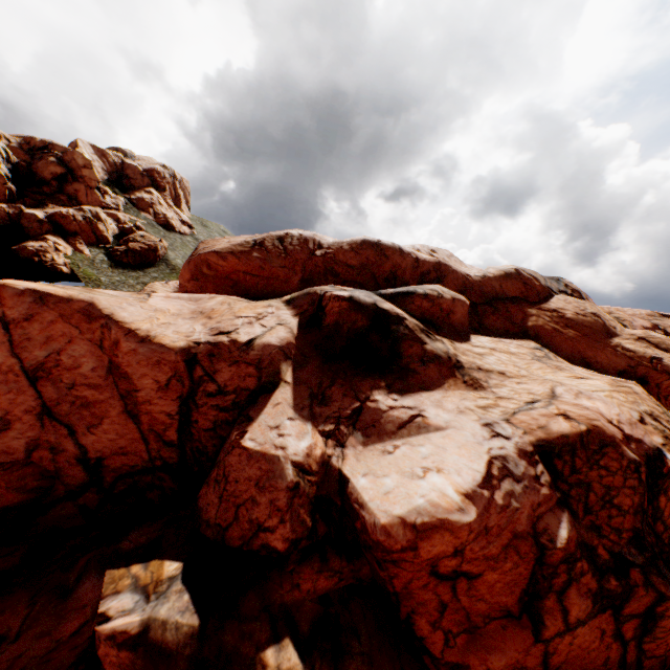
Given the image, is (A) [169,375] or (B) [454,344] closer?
(A) [169,375]

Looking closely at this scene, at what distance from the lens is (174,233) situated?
73562 mm

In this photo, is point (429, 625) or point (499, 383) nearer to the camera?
point (429, 625)

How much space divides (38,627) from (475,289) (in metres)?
28.7

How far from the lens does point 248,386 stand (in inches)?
629

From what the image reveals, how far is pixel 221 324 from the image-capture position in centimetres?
1820

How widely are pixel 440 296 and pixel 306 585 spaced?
681 inches

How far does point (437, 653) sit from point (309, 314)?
15781mm

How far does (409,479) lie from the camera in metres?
11.9

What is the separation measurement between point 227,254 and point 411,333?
48.6 ft

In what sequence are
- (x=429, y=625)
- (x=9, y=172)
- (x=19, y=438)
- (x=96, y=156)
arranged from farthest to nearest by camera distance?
1. (x=96, y=156)
2. (x=9, y=172)
3. (x=19, y=438)
4. (x=429, y=625)

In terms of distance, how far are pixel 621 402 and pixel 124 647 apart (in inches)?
795

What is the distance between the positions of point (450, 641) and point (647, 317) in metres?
38.2

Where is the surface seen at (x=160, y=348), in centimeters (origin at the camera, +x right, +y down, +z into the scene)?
(-822, 62, 1579)

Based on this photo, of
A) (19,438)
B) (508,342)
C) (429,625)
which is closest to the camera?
(429,625)

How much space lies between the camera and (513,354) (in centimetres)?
2062

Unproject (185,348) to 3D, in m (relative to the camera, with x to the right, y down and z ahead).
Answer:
(-7.25, 0.64, 16.28)

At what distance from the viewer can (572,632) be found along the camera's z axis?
10.7 meters

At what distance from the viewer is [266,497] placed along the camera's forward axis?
12.2 meters

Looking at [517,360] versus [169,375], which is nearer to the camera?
[169,375]

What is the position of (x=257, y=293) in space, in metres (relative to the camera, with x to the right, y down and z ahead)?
(-5.94, -3.15, 25.52)

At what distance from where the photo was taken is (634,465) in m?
12.2

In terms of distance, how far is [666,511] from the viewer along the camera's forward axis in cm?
1273
